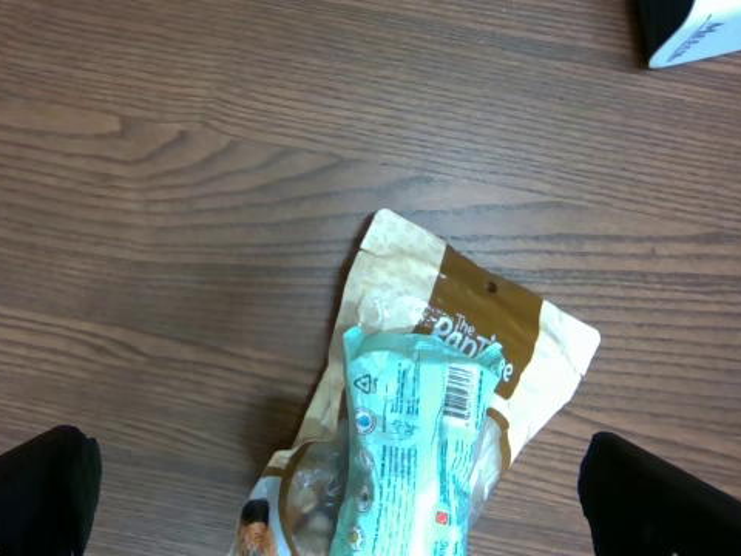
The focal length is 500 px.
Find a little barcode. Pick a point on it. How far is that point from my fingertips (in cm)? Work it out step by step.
Where the fingertips would meet: pixel (326, 456), depth: about 9.5 cm
Little barcode: pixel (460, 386), depth: about 24.3 cm
Forward = object depth - fingertip depth = 24.3 - 9.5 = 14.8 cm
Right of the fingertips: about 6.3 cm
Down from the fingertips: about 1.8 cm
Distance = sqrt(forward^2 + right^2 + down^2) = sqrt(14.8^2 + 6.3^2 + 1.8^2) = 16.2 cm
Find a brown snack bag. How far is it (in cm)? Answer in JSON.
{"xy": [419, 291], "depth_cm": 26.2}
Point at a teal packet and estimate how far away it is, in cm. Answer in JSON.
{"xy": [419, 391], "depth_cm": 24.3}
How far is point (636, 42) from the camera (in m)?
0.297
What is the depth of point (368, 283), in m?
0.263
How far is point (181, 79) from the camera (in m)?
0.296
